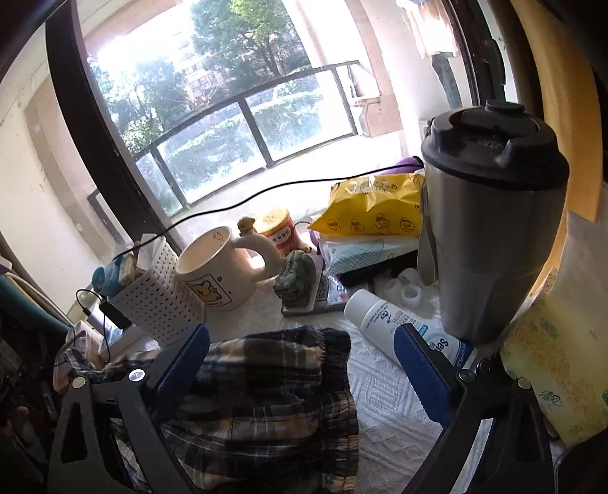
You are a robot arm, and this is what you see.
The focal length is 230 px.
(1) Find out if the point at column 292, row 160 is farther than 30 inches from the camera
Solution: yes
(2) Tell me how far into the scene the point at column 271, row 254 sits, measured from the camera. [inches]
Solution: roughly 11.0 inches
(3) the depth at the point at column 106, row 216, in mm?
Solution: roughly 1469 millimetres
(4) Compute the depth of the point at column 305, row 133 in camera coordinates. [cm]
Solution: roughly 163.8 centimetres
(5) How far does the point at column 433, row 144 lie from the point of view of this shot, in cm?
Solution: roughly 9.0 centimetres
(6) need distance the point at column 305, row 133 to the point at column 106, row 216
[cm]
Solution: roughly 183.0 centimetres
